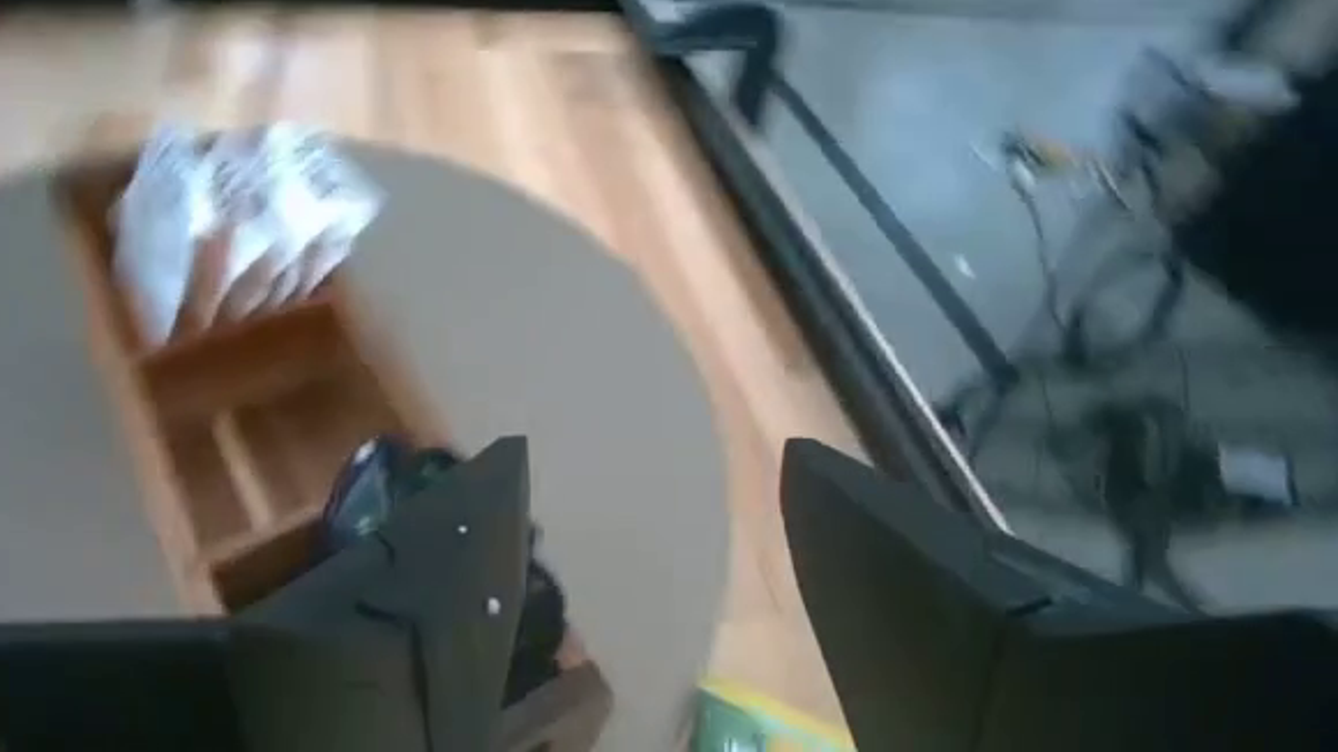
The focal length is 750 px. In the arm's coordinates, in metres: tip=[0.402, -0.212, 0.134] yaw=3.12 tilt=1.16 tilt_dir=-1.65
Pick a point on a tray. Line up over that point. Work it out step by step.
Tray: at (208, 453)
Going straight down, the gripper lands at: (594, 682)
Offset right in the picture ≈ -0.126 m
Offset up in the picture ≈ 0.090 m
Picture right, in the arm's axes = (cos(yaw), sin(yaw)) = (cos(3.12), sin(3.12)) = (-1.000, 0.022)
Picture up, in the arm's axes = (-sin(yaw), cos(yaw)) = (-0.022, -1.000)
Move = offset right × picture right + offset up × picture up = -0.126 × (-1.000, 0.022) + 0.090 × (-0.022, -1.000) = (0.124, -0.093) m
New position = tip + move = (0.402, -0.212) + (0.124, -0.093) = (0.526, -0.305) m
Distance to move = √(0.124² + (-0.093)²) = 0.155 m
Lined up before the move (within 0.02 m)? 0.155 ≥ 0.02, so no
